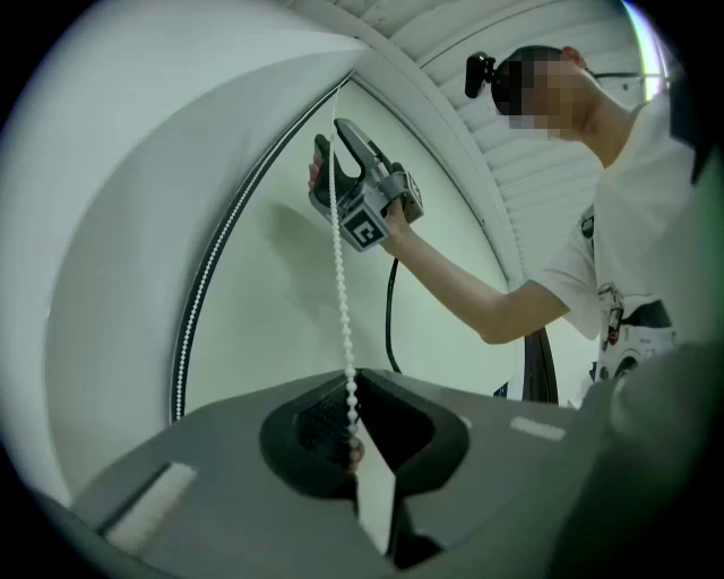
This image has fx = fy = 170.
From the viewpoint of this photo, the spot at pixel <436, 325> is 56.0 cm away.
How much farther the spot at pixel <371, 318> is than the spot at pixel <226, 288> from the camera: 16.2 cm.
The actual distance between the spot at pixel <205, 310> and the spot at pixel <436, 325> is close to 61.3 cm.
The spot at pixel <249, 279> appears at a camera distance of 24.1 cm.
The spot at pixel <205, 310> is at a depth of 19.1 cm.
